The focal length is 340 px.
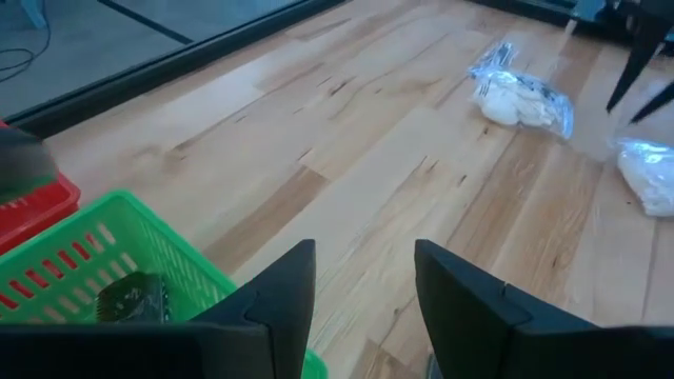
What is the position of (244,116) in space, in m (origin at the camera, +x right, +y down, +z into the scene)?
(-0.091, -0.074, 0.330)

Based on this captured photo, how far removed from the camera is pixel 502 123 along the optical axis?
339 mm

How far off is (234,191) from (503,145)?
0.24 meters

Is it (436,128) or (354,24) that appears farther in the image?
(354,24)

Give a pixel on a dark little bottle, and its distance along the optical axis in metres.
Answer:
[133,300], 0.192 metres

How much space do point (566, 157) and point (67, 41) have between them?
9.653 ft

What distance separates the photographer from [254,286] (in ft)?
0.23

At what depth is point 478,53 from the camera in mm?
438

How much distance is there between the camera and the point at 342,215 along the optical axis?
0.835 feet

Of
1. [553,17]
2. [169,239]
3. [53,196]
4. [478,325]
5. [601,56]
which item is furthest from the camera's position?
[553,17]

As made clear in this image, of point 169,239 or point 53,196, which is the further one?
point 53,196

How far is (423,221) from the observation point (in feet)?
0.83

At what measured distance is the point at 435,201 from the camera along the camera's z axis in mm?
267

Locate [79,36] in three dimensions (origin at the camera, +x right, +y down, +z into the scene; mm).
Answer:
(-1765, -1063, 2292)

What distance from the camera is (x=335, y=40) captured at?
17.53 inches

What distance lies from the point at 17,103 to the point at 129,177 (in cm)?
220.7

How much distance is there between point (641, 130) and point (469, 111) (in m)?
0.17

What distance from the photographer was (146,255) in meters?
0.21
